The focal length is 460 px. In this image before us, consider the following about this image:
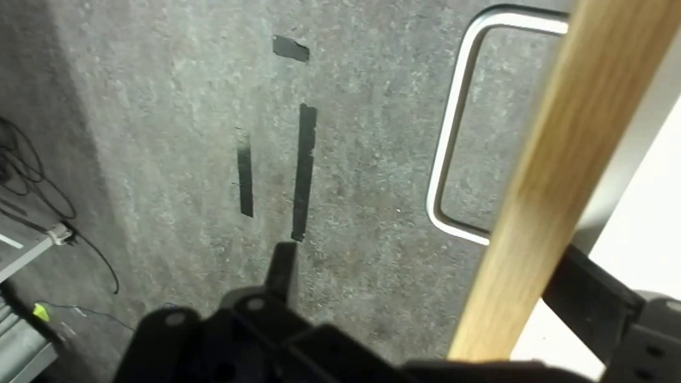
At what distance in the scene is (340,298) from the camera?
59.77 inches

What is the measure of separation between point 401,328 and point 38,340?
3019mm

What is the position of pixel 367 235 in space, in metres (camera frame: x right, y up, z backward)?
(0.077, -0.125, -1.300)

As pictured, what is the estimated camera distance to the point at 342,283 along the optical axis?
1469mm

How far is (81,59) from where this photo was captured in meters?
1.422

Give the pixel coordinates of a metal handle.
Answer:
(452, 122)

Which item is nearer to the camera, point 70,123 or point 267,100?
point 267,100

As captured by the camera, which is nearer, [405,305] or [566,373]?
[566,373]

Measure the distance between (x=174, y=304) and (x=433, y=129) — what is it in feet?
5.102

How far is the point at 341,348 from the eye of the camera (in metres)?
0.091

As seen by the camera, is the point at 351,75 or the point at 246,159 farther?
the point at 246,159

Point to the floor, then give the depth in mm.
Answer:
(377, 167), 1155 mm

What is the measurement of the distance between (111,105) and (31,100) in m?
0.439

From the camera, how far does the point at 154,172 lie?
62.24 inches

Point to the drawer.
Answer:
(673, 267)

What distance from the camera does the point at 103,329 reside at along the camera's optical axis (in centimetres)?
263.6

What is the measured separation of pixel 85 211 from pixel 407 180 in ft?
4.915

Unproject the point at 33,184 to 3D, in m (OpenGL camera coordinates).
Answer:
(-1.367, 0.032, -2.024)

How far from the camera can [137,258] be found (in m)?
1.978

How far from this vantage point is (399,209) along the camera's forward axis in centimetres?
120.0
